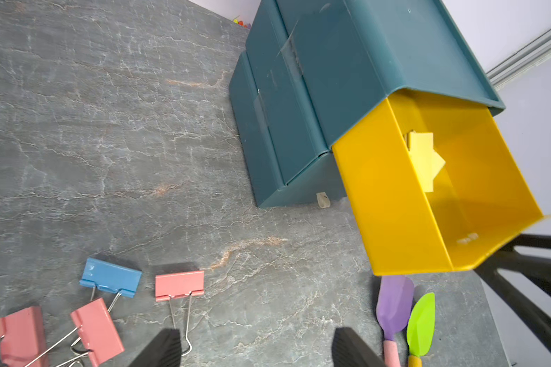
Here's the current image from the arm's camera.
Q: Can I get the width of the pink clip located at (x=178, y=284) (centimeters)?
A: My estimate is 2.7 centimeters.
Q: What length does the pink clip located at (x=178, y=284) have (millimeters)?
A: I'd say 51 millimeters.
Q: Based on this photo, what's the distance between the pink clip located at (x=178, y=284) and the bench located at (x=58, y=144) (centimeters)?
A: The distance is about 20.2 centimeters.
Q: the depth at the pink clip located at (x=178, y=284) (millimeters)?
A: The camera is 256 millimeters from the pink clip located at (x=178, y=284).
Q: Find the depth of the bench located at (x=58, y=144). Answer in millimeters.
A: I'd say 266 millimeters.
